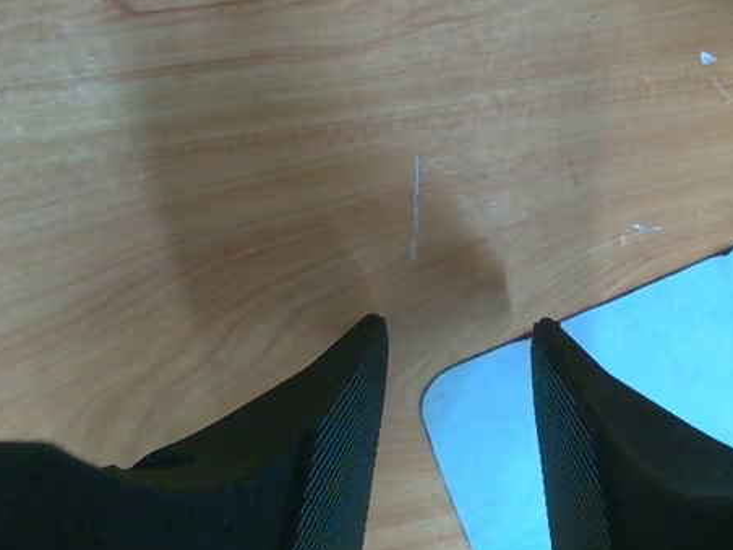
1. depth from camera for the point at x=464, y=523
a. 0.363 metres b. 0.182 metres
b
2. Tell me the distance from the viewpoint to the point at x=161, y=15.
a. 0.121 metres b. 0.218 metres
a
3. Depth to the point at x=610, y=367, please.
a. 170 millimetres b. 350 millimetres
a
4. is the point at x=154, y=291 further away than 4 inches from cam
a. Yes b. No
a
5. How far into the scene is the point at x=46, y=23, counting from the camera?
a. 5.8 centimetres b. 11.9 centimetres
b
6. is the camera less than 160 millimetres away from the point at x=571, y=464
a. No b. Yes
b
